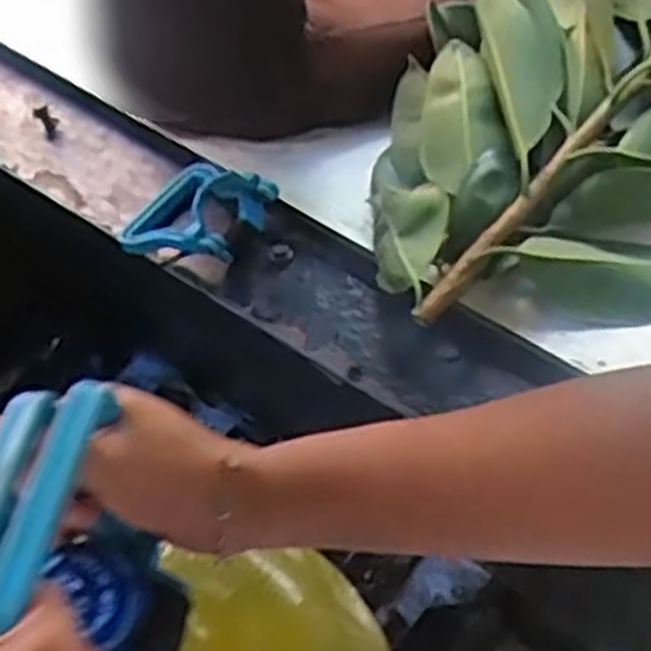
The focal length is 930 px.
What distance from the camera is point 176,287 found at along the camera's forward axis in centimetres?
95.6

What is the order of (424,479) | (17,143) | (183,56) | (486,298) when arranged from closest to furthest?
(424,479) → (486,298) → (183,56) → (17,143)

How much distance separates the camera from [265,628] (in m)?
0.513

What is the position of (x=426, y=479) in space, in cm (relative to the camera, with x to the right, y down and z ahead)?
(4.3, 6.5, 39.0)

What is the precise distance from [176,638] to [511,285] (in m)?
0.517

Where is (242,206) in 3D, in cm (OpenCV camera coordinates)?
(-7.6, -11.0, 95.6)

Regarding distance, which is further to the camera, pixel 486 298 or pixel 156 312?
pixel 156 312

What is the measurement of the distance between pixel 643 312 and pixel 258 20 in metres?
0.440

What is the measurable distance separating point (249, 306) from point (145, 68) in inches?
10.12

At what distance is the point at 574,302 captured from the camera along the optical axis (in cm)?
82.6

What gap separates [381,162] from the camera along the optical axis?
0.985 meters

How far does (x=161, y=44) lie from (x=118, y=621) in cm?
67.8

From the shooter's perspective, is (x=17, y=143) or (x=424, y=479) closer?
(x=424, y=479)

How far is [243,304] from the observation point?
0.926 m

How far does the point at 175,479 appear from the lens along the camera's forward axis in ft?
1.313

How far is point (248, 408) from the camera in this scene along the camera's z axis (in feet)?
3.427

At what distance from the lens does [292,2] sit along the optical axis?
0.947 meters

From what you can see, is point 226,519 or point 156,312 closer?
point 226,519

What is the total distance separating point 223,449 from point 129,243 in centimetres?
57.7

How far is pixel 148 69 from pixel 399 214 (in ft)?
1.019

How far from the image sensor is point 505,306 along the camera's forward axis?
842mm

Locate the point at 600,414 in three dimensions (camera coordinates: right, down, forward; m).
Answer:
(0.108, 0.034, 0.358)

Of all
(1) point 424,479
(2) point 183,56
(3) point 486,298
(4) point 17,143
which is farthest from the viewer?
(4) point 17,143
